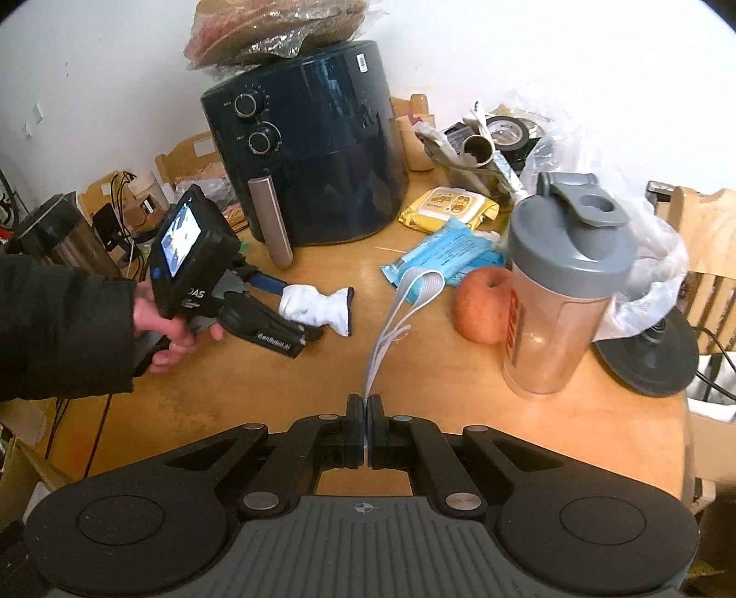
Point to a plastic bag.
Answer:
(653, 276)

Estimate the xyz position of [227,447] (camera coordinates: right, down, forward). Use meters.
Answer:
(-0.037, 0.035, 0.084)

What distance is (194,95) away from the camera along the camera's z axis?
696 millimetres

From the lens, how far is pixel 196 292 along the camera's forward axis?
0.800 ft

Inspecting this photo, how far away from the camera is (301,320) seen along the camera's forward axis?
0.363m

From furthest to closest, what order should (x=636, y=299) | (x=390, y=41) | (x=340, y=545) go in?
(x=390, y=41), (x=636, y=299), (x=340, y=545)

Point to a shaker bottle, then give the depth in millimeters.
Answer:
(561, 294), 176 millimeters

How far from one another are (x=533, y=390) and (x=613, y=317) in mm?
95

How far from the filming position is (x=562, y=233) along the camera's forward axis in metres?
0.165

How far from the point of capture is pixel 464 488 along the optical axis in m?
0.064

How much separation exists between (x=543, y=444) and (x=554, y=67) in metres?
0.659

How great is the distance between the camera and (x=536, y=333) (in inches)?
8.73

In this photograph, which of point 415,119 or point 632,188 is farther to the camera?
point 415,119

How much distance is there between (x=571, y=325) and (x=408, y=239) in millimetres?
304

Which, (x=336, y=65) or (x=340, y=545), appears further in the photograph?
(x=336, y=65)

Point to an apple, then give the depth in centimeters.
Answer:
(482, 303), 30.3 centimeters

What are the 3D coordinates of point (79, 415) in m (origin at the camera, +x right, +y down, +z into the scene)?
(-0.436, 0.148, 0.381)

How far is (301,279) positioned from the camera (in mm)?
462

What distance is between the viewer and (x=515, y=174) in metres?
0.370

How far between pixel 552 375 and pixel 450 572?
249 millimetres
